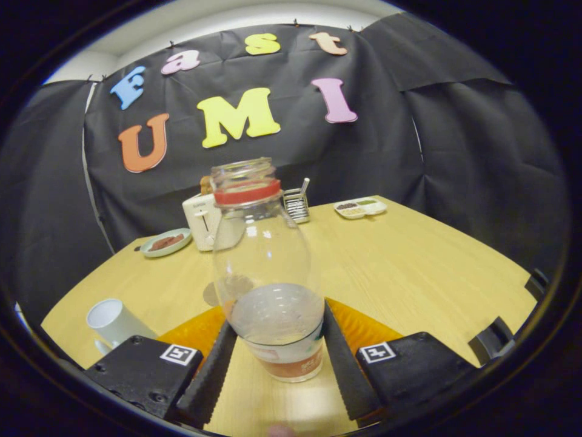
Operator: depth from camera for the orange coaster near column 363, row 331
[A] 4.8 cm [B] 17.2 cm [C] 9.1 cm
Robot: [C]
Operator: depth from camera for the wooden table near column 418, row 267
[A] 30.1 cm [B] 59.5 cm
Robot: [A]
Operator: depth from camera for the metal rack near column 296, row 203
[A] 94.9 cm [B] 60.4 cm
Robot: [B]
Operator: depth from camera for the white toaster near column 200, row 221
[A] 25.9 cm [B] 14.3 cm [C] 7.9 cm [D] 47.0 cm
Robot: [D]
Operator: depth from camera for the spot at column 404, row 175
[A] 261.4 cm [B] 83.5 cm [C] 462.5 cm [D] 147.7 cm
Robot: [B]
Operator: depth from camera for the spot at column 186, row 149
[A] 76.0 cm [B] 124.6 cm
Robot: [A]
